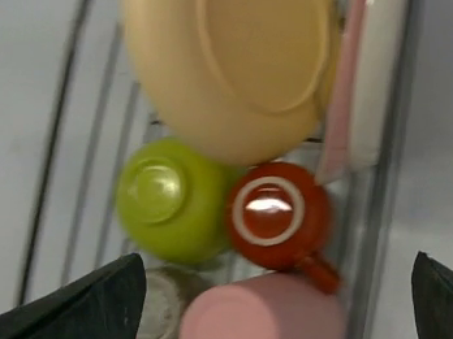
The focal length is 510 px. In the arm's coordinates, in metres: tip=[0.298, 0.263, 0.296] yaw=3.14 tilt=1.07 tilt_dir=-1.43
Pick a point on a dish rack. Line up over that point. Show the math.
Dish rack: pixel (103, 122)
Where the gripper would land: (377, 286)
Error right in the image ≈ -0.262 m
Error up in the image ≈ 0.160 m
Image right, in the arm's axes = (cos(yaw), sin(yaw)) = (cos(3.14), sin(3.14)) = (-1.000, 0.002)
Image up, in the arm's axes = (-sin(yaw), cos(yaw)) = (-0.002, -1.000)
Move = error right × image right + error up × image up = -0.262 × (-1.000, 0.002) + 0.160 × (-0.002, -1.000) = (0.262, -0.161) m
Goal = tip + move = (0.298, 0.263) + (0.262, -0.161) = (0.560, 0.102) m
Length of the move = √(0.262² + (-0.161)²) = 0.308 m
Lined up already (within 0.02 m)? 0.308 ≥ 0.02, so no
